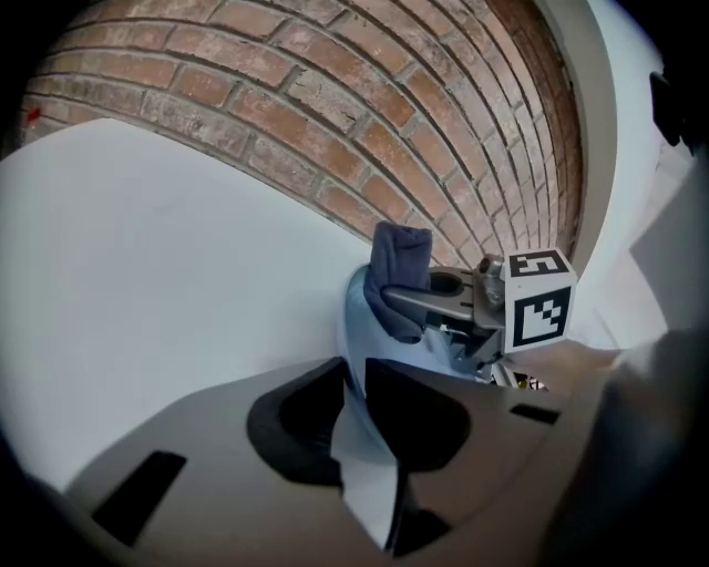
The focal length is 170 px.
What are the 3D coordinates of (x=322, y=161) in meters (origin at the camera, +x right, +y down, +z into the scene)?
(-0.049, -0.191, 0.232)

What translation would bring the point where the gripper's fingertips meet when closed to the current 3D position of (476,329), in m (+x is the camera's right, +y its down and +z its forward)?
(0.111, -0.006, 0.027)

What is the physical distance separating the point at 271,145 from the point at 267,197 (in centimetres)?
8.4

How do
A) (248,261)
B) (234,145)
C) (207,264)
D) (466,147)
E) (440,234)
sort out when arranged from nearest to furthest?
(207,264) < (248,261) < (234,145) < (466,147) < (440,234)

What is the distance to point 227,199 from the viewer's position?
0.168 m

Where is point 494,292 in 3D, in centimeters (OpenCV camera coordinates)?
(13.6, 1.2, 13.4)

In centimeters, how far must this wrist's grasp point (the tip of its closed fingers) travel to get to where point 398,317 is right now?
8.2

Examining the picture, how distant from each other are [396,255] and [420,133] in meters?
0.224

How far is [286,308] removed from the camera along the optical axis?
15.9 cm

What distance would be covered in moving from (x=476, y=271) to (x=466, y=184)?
0.235m

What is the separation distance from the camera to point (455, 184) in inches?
11.07

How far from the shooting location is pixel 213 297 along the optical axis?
0.116 m

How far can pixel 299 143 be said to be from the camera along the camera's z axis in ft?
0.676

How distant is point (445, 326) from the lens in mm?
160

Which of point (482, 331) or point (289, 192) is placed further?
point (289, 192)

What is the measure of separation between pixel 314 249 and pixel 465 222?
36.0 centimetres

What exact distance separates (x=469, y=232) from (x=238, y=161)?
20.19 inches

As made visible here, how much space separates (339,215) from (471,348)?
0.961ft

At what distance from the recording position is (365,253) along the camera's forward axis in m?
0.332

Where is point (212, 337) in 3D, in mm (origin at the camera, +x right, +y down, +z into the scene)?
(-109, 44, 103)

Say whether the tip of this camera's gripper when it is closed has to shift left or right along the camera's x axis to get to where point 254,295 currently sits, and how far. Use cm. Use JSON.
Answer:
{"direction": "left", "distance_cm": 10.1}

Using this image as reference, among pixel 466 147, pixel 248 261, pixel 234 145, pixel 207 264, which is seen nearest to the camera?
pixel 207 264

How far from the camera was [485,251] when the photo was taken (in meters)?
0.434

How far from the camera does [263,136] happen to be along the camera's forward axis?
0.612ft

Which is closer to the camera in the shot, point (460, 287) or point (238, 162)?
point (460, 287)

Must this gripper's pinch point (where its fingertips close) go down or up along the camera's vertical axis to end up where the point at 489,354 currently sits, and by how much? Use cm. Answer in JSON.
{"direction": "down", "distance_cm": 2.0}

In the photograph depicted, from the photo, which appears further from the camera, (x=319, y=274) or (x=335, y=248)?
(x=335, y=248)
